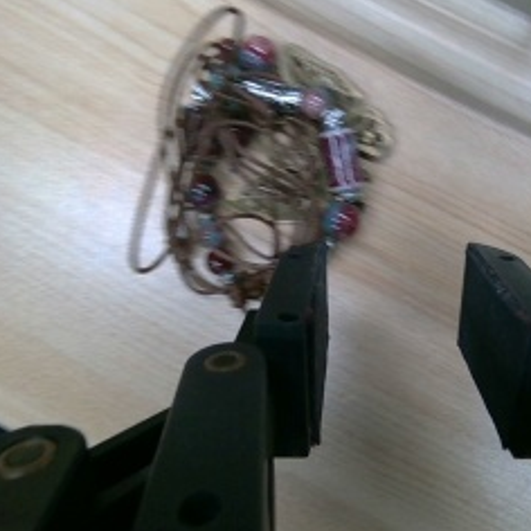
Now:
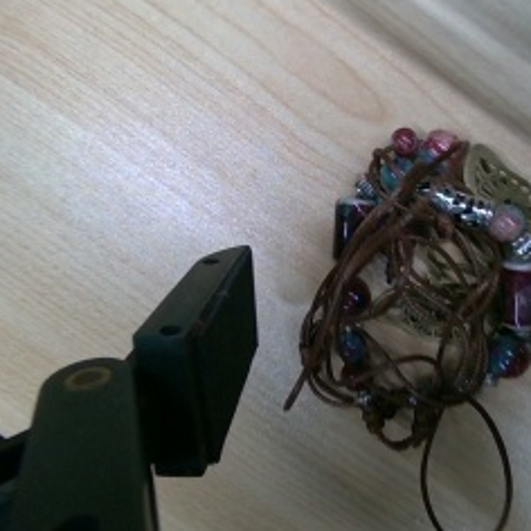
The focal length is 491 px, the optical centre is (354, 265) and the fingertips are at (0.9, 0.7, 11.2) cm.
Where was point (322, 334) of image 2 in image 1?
[184, 229]
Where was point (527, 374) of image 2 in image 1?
[362, 238]
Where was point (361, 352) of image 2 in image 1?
[220, 239]
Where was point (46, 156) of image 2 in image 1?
out of view
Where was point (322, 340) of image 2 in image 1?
[187, 237]
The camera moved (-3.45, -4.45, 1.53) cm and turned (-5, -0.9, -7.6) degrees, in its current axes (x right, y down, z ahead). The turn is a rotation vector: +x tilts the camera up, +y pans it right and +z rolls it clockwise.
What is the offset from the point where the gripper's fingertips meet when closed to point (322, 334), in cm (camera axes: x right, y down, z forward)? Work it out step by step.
In image 1: (184, 229)
Lens distortion: small
Corrected for the turn = (184, 229) rotated by (5, 0.9, 7.6) degrees = (200, 164)
Shift in y = 164 - 334 = -170 px
Pixels from centre = 164 - 265 = -101 px
Depth = (focal length × move down - pixels from centre × move ahead) / shift = (491 × (-4.45) - (-101) × 1.53) / (-170) = (-2184.95 - (-154.53)) / (-170) = -2030.42 / (-170) = 11.9 cm
Right of the camera = (x - centre x) × depth / focal length = (322 - 354) × 11.9 / 491 = -0.8 cm
Down from the camera = (y - centre y) × depth / focal length = (334 - 265) × 11.9 / 491 = 1.7 cm
Offset = (right, down, depth) - fingertips = (-0.8, 1.7, 11.9) - (0.9, 0.7, 11.2) = (-1.7, 1.0, 0.7) cm
Between the fingers? maybe
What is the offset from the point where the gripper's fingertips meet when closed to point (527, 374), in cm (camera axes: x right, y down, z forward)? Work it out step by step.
In image 1: (362, 238)
Lens distortion: small
Corrected for the turn = (362, 238) rotated by (5, 0.9, 7.6) degrees = (376, 197)
Shift in y = 197 - 374 = -177 px
Pixels from centre = 197 - 265 = -68 px
Depth = (focal length × move down - pixels from centre × move ahead) / shift = (491 × (-4.45) - (-68) × 1.53) / (-177) = (-2184.95 - (-104.04)) / (-177) = -2080.91 / (-177) = 11.8 cm
Right of the camera = (x - centre x) × depth / focal length = (527 - 354) × 11.8 / 491 = 4.2 cm
Down from the camera = (y - centre y) × depth / focal length = (374 - 265) × 11.8 / 491 = 2.6 cm
Offset = (right, down, depth) - fingertips = (4.2, 2.6, 11.8) - (0.9, 0.7, 11.2) = (3.3, 1.9, 0.6) cm
Between the fingers? no
